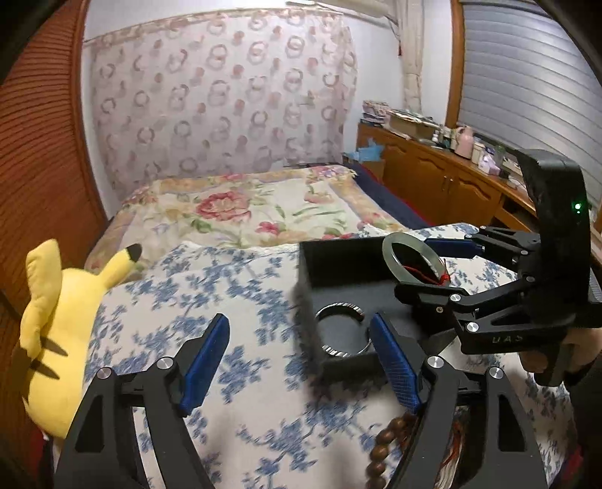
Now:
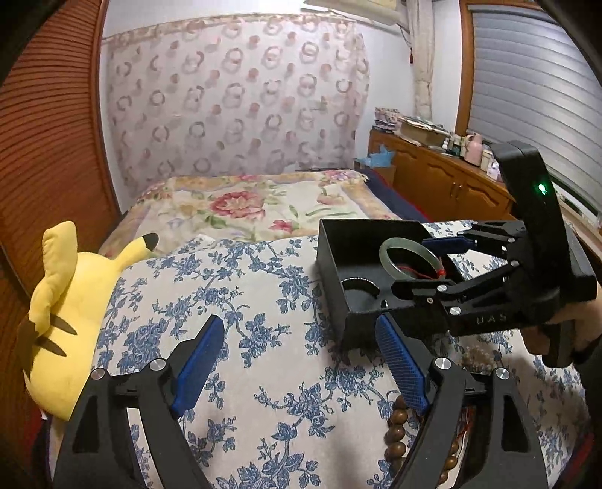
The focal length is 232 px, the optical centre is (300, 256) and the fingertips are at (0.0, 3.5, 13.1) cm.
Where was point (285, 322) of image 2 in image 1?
[264, 356]
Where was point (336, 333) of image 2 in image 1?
[317, 366]
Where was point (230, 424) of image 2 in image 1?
[214, 459]
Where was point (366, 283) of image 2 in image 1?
[349, 309]
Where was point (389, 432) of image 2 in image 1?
[371, 465]
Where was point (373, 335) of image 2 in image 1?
[357, 365]
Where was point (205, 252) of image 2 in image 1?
[183, 273]
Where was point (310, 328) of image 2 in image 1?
[290, 362]
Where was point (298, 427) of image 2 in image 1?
[280, 462]
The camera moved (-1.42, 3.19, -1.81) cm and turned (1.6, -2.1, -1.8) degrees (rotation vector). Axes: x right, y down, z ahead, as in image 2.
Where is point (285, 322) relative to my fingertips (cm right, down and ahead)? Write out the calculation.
In image 1: (264, 356)
Lens distortion: too large to triangulate
Depth ~ 21.1 cm
Right of the camera ~ -1.5 cm
Down from the camera ~ 6.3 cm
Offset = (right, down, depth) - fingertips = (-1.5, 6.3, 21.1) - (0.0, 3.5, 13.1) = (-1.5, 2.8, 8.0) cm
Is that point where the fingertips would close? no
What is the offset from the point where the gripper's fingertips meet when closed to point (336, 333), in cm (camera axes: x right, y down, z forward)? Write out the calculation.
In image 1: (317, 366)
Lens distortion: too large to triangulate
Depth ~ 19.0 cm
Right of the camera ~ 3.1 cm
Down from the camera ~ 6.6 cm
Offset = (right, down, depth) - fingertips = (3.1, 6.6, 19.0) - (0.0, 3.5, 13.1) = (3.1, 3.1, 5.9) cm
Is that point where the fingertips would close? no
